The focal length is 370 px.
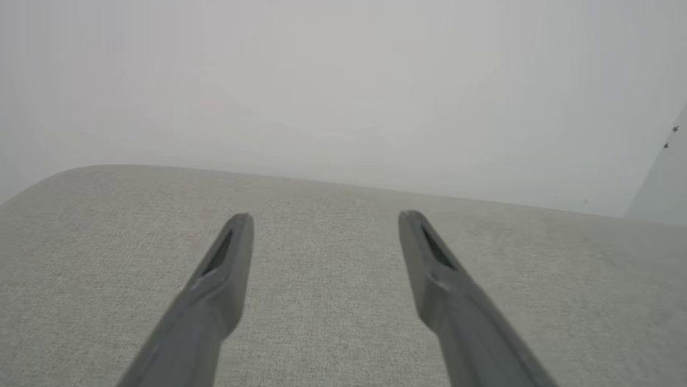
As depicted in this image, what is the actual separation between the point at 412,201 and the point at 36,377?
380mm

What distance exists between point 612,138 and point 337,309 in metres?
0.708

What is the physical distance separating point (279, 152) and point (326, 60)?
185 millimetres

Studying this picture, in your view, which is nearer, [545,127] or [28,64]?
[28,64]

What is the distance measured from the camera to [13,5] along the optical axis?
1.610 ft

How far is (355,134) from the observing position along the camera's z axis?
660mm

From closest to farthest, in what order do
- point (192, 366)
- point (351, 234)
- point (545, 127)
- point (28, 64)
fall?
1. point (192, 366)
2. point (351, 234)
3. point (28, 64)
4. point (545, 127)

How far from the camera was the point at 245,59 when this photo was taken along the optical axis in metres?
0.576

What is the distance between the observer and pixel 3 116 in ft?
1.888

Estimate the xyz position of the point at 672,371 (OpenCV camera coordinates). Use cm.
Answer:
(24.7, 13.4, 27.9)

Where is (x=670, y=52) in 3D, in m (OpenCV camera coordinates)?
(0.592, -0.254, 0.640)

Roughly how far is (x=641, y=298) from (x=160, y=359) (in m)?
0.424

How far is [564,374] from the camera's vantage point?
0.266 meters

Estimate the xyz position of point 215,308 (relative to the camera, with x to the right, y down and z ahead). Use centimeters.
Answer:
(-2.6, 2.3, 7.5)

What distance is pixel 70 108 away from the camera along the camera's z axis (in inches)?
22.99

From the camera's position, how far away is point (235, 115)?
0.621 metres

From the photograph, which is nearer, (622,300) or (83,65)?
(622,300)

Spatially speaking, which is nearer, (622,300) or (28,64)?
(622,300)

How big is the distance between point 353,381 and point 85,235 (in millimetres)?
281

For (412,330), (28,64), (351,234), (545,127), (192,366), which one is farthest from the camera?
(545,127)

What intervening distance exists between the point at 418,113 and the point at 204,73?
1.225 ft

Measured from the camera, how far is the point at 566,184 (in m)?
0.757

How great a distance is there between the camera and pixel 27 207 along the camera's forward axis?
37.9cm
